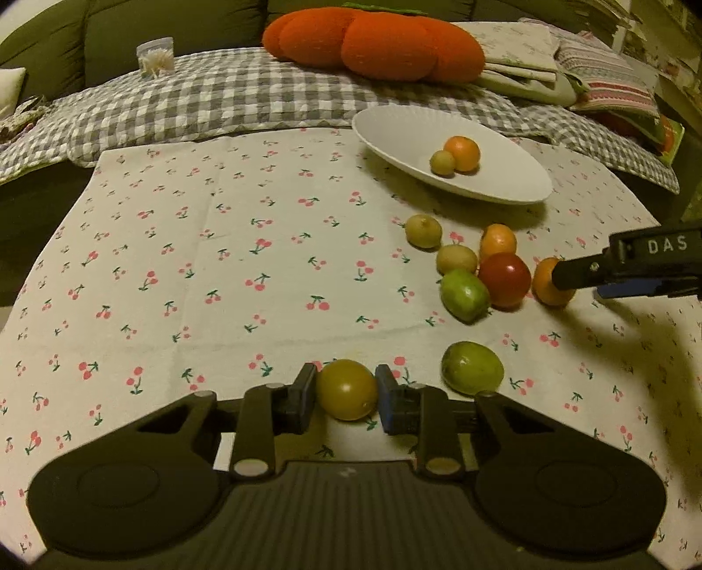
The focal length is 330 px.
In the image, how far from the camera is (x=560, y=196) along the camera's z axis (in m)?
0.323

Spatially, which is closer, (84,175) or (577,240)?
(577,240)

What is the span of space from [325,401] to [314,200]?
0.182 m

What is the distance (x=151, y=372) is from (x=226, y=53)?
2.418ft

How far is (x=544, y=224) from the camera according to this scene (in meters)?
0.270

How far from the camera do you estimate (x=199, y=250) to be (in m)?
0.220

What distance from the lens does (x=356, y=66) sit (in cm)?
34.3

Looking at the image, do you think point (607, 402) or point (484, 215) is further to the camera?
point (484, 215)

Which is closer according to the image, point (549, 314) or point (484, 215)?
point (549, 314)

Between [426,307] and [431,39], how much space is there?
0.379m

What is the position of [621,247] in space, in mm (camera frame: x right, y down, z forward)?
(129, -22, 112)

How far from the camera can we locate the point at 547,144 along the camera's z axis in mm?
391

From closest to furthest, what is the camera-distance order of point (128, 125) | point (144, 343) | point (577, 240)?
point (144, 343) → point (577, 240) → point (128, 125)

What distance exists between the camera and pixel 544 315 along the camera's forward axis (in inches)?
7.81

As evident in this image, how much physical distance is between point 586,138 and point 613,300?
0.416 metres

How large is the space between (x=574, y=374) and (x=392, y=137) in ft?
0.902

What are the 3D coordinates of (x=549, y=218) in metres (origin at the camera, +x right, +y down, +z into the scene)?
(0.208, -0.078, 0.283)

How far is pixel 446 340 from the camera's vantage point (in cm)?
18.1

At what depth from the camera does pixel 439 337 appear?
182 mm

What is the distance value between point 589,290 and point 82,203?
1.639ft

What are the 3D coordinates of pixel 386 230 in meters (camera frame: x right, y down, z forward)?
(0.030, -0.048, 0.241)

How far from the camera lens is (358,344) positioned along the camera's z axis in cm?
17.8

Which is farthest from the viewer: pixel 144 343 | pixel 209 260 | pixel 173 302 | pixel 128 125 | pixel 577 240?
pixel 128 125
